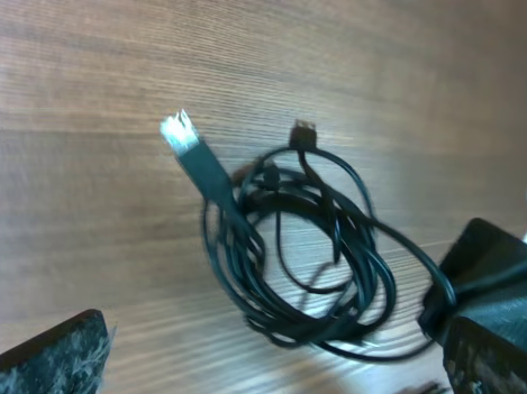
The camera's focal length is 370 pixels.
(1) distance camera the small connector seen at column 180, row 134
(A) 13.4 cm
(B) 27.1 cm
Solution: B
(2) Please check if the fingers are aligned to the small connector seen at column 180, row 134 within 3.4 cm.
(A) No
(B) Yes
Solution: A
